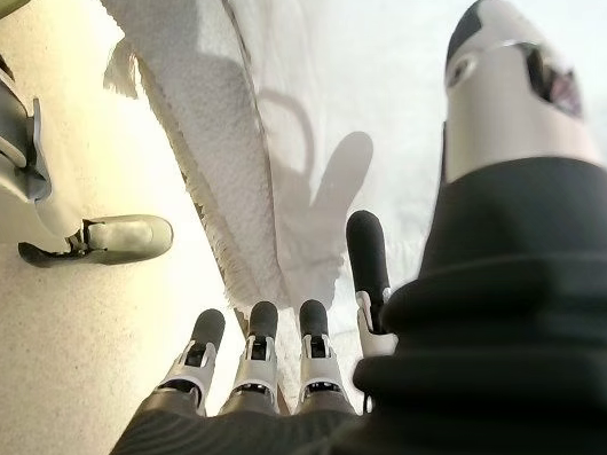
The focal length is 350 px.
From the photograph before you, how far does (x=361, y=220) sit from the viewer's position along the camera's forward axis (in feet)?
0.385

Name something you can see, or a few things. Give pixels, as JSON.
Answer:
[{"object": "coarser textured blanket", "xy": [194, 142]}]

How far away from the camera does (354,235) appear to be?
0.387ft

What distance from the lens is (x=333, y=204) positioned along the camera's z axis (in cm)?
21.1

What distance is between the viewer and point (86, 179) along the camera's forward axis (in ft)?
1.500

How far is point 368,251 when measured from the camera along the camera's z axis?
0.116 metres

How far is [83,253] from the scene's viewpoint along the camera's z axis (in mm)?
445

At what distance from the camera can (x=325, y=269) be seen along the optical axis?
0.219 m

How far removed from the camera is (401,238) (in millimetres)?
204
